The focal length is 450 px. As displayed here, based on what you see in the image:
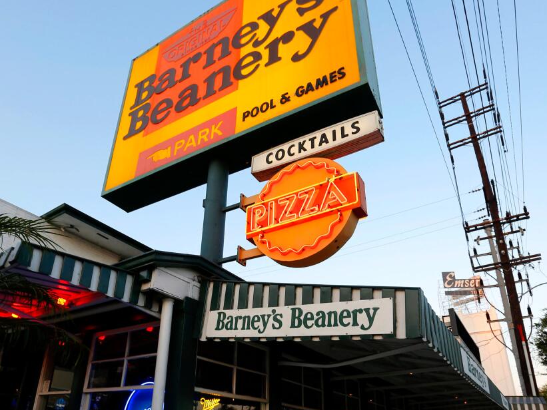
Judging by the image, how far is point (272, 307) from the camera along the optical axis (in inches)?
253

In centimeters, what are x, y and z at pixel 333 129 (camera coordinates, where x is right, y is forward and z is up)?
(110, 842, 140)

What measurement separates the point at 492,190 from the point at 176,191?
17027 mm

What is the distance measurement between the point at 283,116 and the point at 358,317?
4996 mm

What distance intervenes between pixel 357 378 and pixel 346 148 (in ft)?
17.8

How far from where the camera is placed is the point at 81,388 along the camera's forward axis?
8.32 metres

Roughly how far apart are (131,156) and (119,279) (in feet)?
19.7

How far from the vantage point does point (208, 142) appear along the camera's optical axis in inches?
408

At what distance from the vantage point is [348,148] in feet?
27.0

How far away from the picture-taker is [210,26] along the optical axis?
12735 mm

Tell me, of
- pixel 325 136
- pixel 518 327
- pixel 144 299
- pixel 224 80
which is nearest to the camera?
pixel 144 299

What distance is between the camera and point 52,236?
12.3 meters

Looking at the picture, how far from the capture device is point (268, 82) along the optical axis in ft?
33.7

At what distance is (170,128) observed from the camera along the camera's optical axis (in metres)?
11.5

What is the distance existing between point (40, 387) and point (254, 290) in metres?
5.66

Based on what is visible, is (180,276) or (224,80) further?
(224,80)

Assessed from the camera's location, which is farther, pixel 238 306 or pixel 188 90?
pixel 188 90

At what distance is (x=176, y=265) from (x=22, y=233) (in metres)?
2.31

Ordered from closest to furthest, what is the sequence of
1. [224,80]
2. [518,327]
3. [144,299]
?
1. [144,299]
2. [224,80]
3. [518,327]

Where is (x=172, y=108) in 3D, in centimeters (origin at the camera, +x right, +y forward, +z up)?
(-274, 1195, 262)

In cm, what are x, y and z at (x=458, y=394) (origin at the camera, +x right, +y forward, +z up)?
(493, 1272, -509)

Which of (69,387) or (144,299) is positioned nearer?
(144,299)

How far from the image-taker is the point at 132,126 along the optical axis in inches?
495
